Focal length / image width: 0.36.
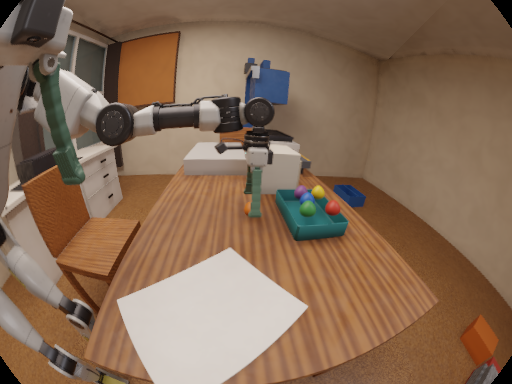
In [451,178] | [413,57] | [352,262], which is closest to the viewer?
[352,262]

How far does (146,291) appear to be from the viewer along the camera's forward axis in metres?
0.263

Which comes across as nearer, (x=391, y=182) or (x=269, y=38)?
(x=269, y=38)

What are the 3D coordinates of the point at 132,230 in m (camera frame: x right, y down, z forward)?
(-0.678, 0.211, 0.831)

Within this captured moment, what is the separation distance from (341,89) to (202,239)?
352.8 cm

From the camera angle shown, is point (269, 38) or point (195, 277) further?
point (269, 38)

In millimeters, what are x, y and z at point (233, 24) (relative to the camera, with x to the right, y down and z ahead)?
(-363, -2700, 2058)

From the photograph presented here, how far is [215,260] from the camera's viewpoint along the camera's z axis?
36.7cm

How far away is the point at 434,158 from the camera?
1800 mm

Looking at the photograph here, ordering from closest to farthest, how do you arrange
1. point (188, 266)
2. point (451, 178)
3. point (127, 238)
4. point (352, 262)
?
1. point (188, 266)
2. point (352, 262)
3. point (127, 238)
4. point (451, 178)

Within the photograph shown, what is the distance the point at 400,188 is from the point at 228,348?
11.629 feet

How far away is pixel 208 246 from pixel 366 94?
3961 mm

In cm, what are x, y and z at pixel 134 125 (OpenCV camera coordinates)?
(-27.4, -15.0, 33.0)

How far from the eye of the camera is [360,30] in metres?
1.663

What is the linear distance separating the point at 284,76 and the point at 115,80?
8.933 feet

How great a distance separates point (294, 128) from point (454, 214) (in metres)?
2.967

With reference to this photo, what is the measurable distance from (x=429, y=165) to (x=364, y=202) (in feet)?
4.265

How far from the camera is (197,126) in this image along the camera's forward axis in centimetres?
39.8

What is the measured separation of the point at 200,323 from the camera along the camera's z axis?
0.755ft

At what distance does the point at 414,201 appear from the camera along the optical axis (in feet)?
7.346

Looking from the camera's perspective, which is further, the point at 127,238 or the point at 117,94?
the point at 117,94

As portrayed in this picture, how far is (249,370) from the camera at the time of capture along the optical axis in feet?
0.553

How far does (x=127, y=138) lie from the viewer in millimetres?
331
